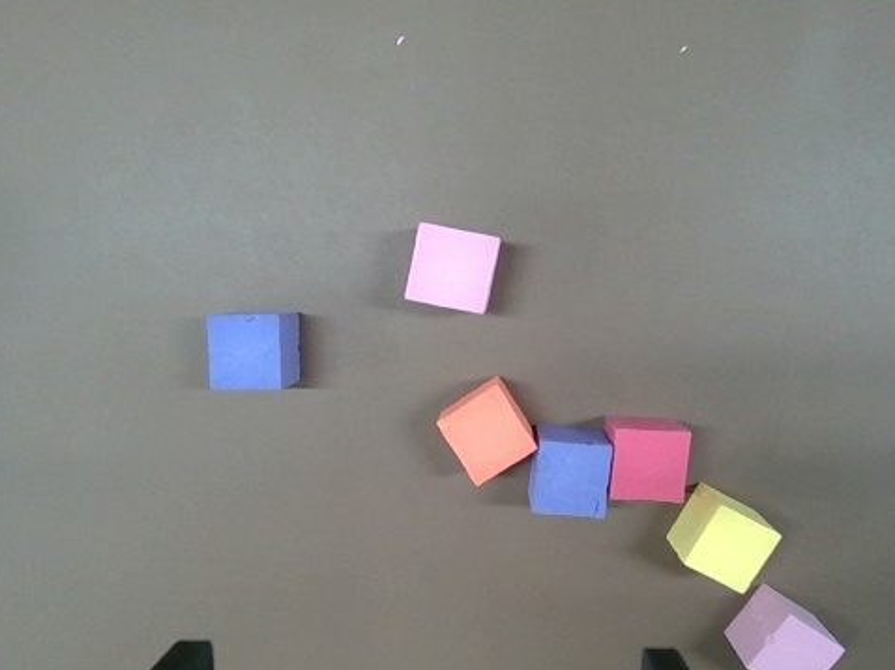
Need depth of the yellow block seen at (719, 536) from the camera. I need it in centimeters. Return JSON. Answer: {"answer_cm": 58.8}
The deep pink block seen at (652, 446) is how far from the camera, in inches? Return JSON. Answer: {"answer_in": 22.8}
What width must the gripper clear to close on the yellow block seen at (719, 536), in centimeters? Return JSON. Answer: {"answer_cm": 7.9}
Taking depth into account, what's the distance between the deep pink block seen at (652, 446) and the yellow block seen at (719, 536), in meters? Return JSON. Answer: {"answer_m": 0.094}
